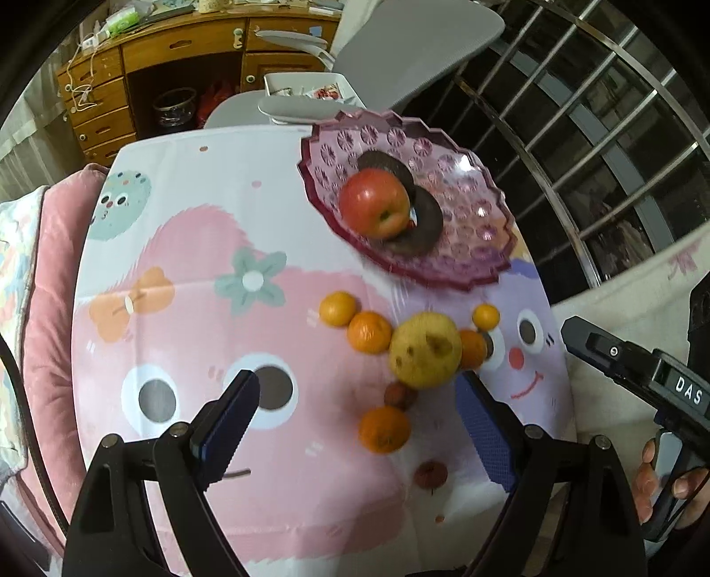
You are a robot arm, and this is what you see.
I'd like the distance from the camera to the spot at pixel (513,141). Round it.
47 centimeters

Would the spot at pixel (246,229) be farther from the viewpoint than the spot at pixel (577,207)? True or false?
False

Checking: how far is the spot at pixel (297,212) from my camera right now? Round it.
30 centimeters

Camera-to-spot at pixel (253,243) range? Round it.
27 centimeters

26 centimeters — is the spot at pixel (497,152) closer than that to the camera? True or false?
False

How far is the spot at pixel (246,229) from the spot at pixel (497,152)? Round it.
61 centimeters

Between the spot at pixel (577,207) and the spot at pixel (253,243), what's the distance? Round it.
59 centimeters

